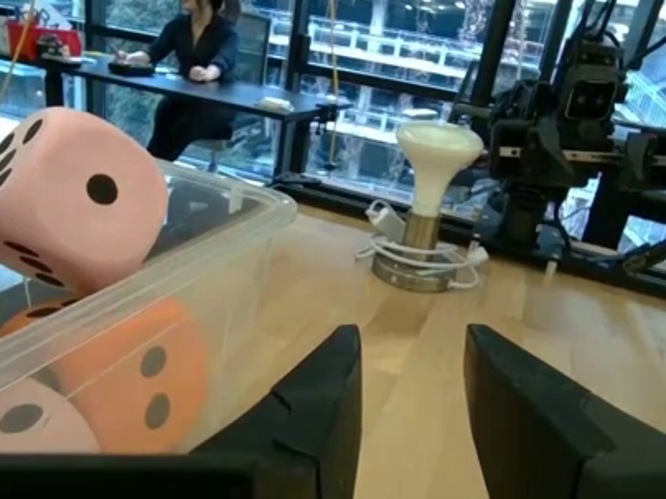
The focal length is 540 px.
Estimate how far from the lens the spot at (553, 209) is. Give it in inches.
Somewhere near 29.5 in.
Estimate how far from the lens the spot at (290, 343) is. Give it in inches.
Somewhere near 17.1 in.
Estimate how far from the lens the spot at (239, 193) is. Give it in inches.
Somewhere near 13.7 in.
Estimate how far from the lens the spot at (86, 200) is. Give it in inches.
Somewhere near 11.2 in.
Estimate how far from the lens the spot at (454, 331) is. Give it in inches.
Somewhere near 18.8 in.
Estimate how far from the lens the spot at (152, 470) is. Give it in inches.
Somewhere near 1.4 in.
